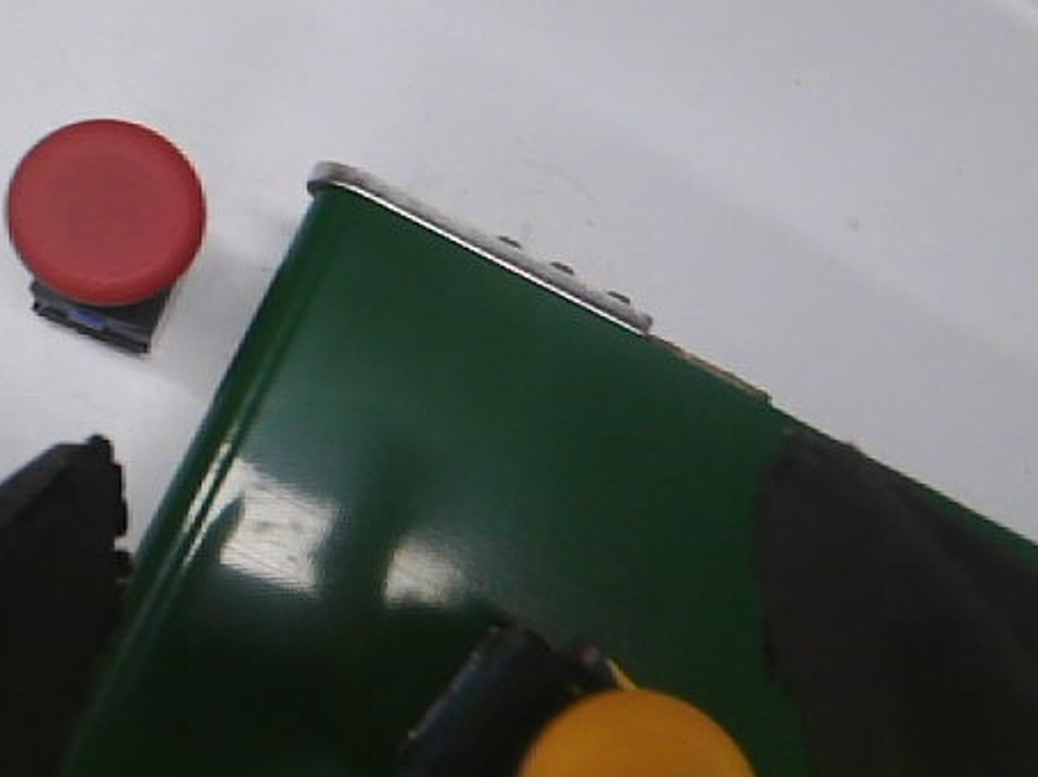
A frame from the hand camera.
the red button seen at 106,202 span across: 0.038 meters
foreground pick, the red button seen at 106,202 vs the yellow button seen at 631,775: the yellow button
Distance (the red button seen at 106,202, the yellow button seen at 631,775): 0.143 meters
